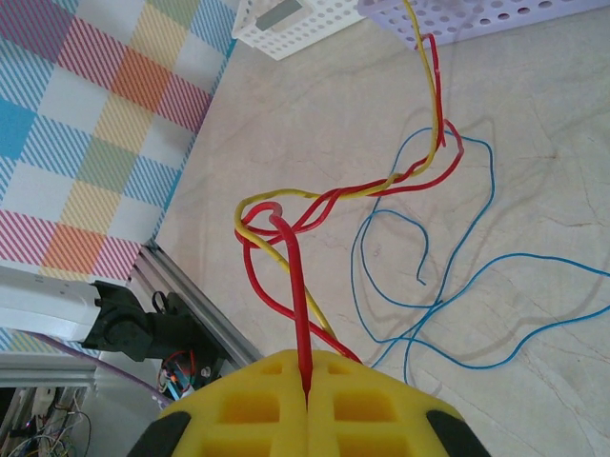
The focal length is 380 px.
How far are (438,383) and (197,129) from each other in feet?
2.270

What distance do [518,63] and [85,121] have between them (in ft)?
2.217

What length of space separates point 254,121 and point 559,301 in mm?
477

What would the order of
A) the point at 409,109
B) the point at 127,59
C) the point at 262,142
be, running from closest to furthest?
the point at 409,109
the point at 262,142
the point at 127,59

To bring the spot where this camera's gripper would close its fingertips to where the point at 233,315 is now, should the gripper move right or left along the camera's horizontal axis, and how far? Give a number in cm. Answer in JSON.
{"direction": "left", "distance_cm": 8.9}

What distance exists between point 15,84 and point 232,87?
346 mm

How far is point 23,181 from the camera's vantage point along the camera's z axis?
63.7 centimetres

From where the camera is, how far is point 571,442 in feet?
0.721

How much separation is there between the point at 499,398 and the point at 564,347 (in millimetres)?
54

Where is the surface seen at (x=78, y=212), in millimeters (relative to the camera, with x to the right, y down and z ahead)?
(-419, -32, 702)

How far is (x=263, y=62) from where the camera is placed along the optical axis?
628mm

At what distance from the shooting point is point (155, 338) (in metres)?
0.484

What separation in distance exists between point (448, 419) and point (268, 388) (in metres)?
0.032

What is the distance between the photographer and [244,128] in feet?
2.007

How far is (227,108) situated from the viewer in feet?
2.223

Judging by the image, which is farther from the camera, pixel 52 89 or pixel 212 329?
pixel 52 89

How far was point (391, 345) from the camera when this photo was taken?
318 millimetres

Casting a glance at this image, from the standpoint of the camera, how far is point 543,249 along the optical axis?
0.842 feet

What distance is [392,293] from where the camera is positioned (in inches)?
13.10

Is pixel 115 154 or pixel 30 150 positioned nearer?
pixel 30 150

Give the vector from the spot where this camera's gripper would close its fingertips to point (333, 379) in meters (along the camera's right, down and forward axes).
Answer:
(0.005, -0.005, -0.018)

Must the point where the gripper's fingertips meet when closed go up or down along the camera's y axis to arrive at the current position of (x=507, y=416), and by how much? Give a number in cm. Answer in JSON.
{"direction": "down", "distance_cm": 8.9}

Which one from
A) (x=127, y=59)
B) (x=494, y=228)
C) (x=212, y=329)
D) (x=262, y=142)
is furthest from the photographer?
(x=127, y=59)

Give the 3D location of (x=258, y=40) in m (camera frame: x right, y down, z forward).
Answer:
(-0.060, -0.272, 0.535)

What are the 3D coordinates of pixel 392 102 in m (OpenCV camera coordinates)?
(0.097, -0.135, 0.395)

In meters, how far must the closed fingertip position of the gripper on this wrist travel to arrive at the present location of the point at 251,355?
0.376

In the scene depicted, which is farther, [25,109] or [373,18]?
[25,109]
